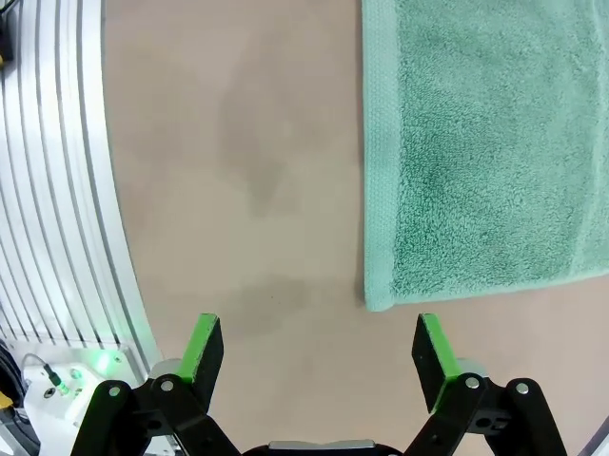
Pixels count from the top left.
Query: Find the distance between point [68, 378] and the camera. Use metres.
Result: 0.356 metres
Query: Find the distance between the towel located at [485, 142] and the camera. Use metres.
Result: 0.176 metres
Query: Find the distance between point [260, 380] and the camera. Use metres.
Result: 0.231 metres
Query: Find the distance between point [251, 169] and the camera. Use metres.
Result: 0.176 metres
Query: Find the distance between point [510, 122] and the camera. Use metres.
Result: 0.171 metres
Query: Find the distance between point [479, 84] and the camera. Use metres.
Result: 0.163 metres
